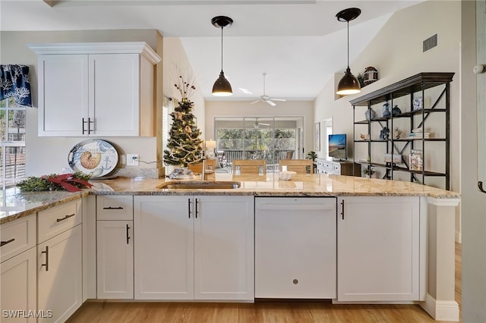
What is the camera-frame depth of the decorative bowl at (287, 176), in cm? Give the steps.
Opposite edges: (278, 173), (296, 173)
True size across the view: about 17.9 cm
Size in pixels = 296 - 278 = 18 px
Focal length: about 260 px
Depth = focal length * true size / size in pixels = 260 * 17.9 / 18 = 258.6 cm
